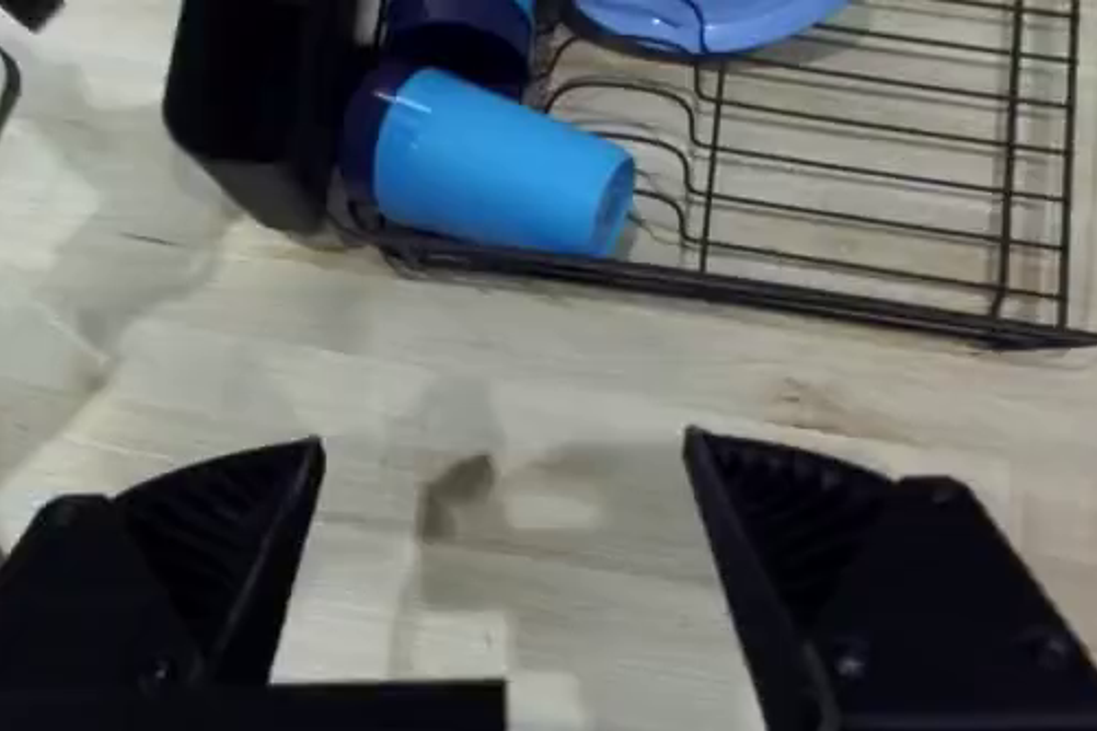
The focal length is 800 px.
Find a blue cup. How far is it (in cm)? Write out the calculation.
Pixel: (476, 171)
Endpoints: (346, 122), (626, 215)
Apparent size = √((626 - 346)² + (215 - 122)²) = 295 px
Real size ≈ 13.3 cm
Depth = focal length · real size / apparent size = 800 · 13.3 / 295 = 36.1 cm
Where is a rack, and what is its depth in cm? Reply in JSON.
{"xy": [885, 187], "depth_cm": 44.9}
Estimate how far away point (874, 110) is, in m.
0.456
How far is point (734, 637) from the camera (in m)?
0.415
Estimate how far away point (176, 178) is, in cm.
45.4
